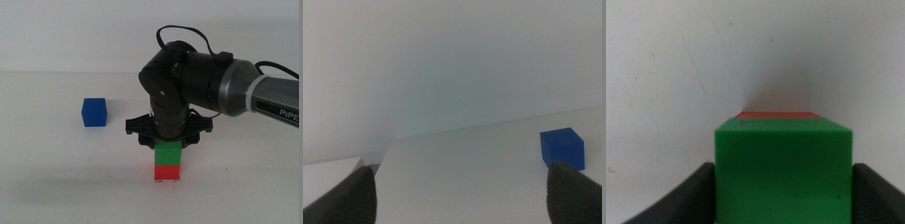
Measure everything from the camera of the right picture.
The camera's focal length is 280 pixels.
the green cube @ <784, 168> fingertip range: 0.7 in
